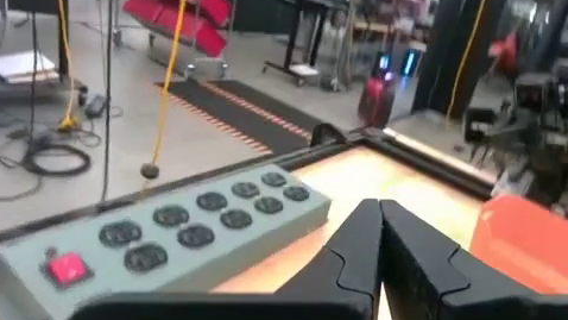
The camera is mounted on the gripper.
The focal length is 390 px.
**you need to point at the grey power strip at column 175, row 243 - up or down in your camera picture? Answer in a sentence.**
Go down.

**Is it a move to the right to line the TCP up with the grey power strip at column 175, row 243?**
No.

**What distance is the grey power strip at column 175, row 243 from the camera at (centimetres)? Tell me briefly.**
35.3 cm, roughly.

